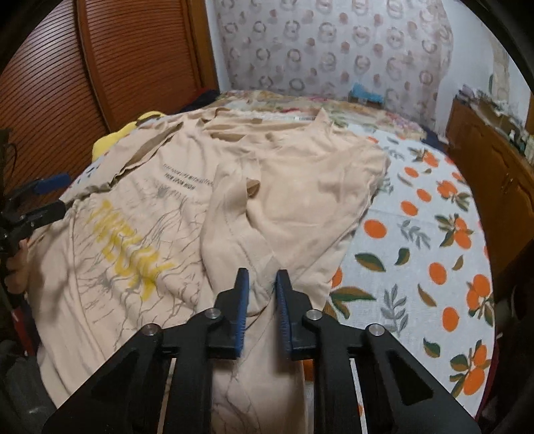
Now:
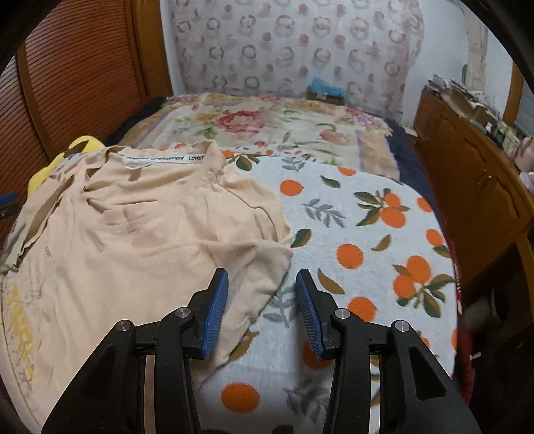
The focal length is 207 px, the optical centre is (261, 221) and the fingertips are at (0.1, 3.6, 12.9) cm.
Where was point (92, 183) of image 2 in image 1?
[211, 125]
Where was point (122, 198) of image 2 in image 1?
[255, 132]
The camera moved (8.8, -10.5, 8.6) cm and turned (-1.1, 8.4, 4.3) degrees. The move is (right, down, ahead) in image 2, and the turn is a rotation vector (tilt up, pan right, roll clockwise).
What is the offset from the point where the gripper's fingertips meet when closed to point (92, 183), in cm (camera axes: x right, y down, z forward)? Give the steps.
In image 1: (211, 125)
Lens distortion: too large to triangulate
Depth by eye ≈ 20.6 cm
Right of the camera ≈ -22.9 cm
Down from the camera ≈ -5.2 cm
Offset = (right, down, depth) - fingertips = (-22.9, -5.2, 20.6) - (0.1, 3.6, 12.9) = (-23.0, -8.8, 7.7) cm
Between the fingers? no
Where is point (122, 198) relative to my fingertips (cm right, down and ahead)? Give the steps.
In image 1: (255, 132)
Lens distortion: too large to triangulate
Depth by eye ≈ 18.2 cm
Right of the camera ≈ -14.6 cm
Down from the camera ≈ -2.5 cm
Offset = (right, down, depth) - fingertips = (-14.6, -2.5, 18.2) - (0.1, 3.6, 12.9) = (-14.7, -6.1, 5.3) cm
Between the fingers? no
